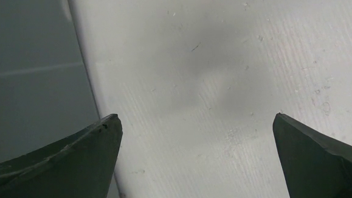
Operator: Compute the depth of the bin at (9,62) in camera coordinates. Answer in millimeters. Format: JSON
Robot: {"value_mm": 189}
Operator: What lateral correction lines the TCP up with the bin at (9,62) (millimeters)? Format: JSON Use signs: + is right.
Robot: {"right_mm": -138}
